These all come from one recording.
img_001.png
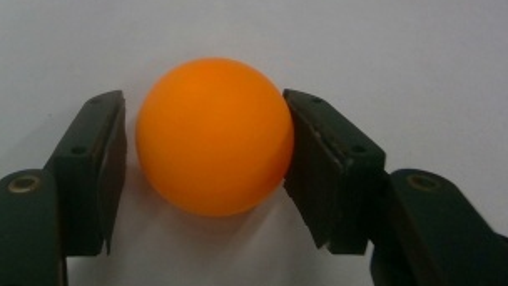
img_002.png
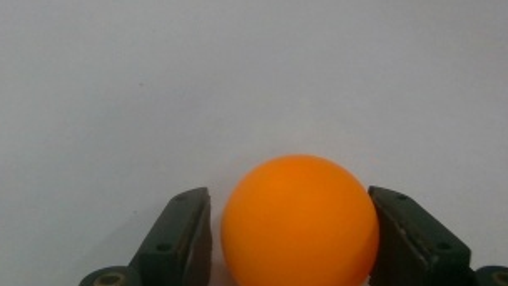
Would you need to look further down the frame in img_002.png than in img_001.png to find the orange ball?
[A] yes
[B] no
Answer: A
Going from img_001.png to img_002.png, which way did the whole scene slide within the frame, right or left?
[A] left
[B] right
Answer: B
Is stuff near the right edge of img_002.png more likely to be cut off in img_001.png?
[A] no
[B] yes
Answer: A
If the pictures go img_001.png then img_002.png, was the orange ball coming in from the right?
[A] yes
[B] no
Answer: B
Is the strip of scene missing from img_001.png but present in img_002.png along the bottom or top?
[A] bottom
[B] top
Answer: B
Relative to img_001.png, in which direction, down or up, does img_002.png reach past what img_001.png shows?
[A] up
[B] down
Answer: A
